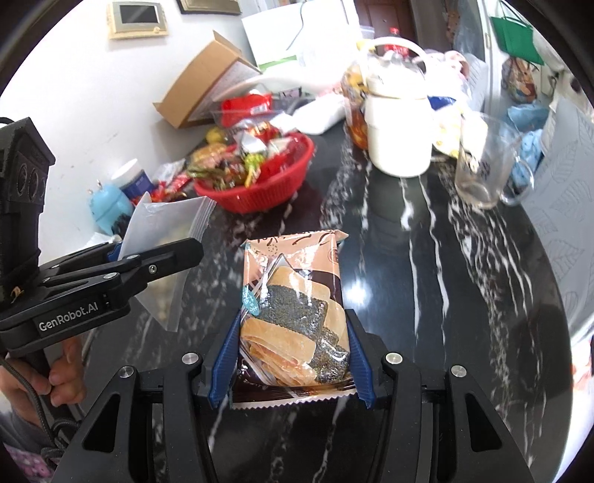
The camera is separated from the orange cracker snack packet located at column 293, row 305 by 4 inches.
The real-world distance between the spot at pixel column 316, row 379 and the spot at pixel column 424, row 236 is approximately 8 inches.
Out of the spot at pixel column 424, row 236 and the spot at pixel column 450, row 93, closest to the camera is the spot at pixel column 424, row 236.
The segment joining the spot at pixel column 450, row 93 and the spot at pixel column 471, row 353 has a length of 20 inches.
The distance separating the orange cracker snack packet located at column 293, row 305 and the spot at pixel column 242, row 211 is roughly 8 inches.
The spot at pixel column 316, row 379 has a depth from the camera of 3 inches.
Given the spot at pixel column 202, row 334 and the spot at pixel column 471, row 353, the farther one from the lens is the spot at pixel column 202, row 334.
